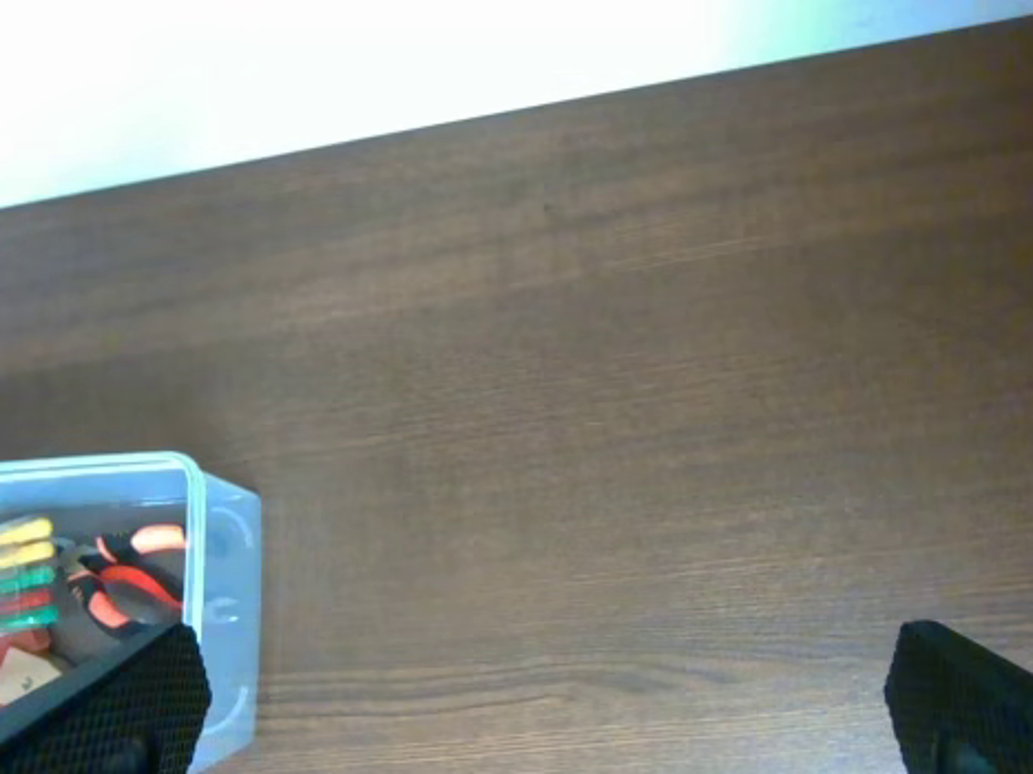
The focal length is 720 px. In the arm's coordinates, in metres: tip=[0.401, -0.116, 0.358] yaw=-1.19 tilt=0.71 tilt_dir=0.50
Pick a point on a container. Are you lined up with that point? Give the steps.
Container: pixel (129, 489)
Spot straight below the gripper: (601, 612)
Gap right in the image ~ -0.299 m
Gap up in the image ~ 0.072 m
Image right, in the arm's axes = (cos(yaw), sin(yaw)) = (cos(-1.19), sin(-1.19)) = (0.372, -0.928)
Image up, in the arm's axes = (-sin(yaw), cos(yaw)) = (0.928, 0.372)
Move = gap right * image right + gap up * image up = -0.299 * (0.372, -0.928) + 0.072 * (0.928, 0.372) = (-0.044, 0.304) m
New position = tip + move = (0.401, -0.116) + (-0.044, 0.304) = (0.357, 0.188) m
Distance to move = sqrt((-0.044)**2 + 0.304**2) = 0.307 m
Lined up (within 0.02 m)? 0.307 >= 0.02, so no
